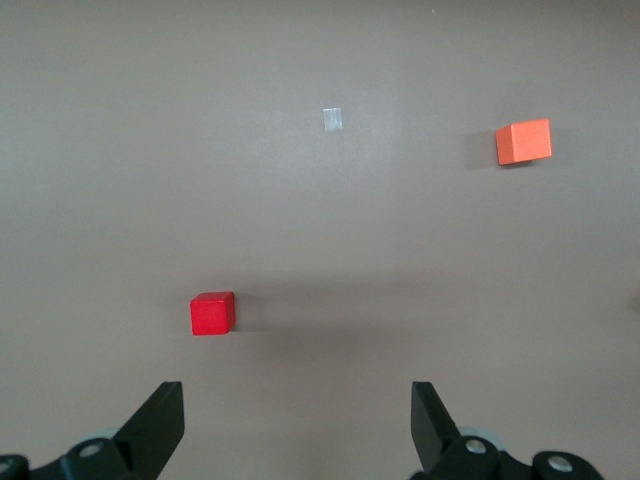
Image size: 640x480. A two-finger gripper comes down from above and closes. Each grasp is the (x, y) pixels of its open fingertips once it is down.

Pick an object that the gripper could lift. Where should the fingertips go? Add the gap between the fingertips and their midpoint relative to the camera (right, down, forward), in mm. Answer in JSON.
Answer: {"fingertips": [[519, 114], [521, 172]], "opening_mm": 77, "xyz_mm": [267, -137, 522]}

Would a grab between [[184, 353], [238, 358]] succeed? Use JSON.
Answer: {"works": false, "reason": "misses"}

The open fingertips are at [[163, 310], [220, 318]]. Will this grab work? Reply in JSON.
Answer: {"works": false, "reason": "finger_hits_object"}

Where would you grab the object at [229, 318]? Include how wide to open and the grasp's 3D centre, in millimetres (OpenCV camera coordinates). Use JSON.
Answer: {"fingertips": [[186, 307], [242, 317]], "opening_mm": 81, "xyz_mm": [-154, 96, 548]}

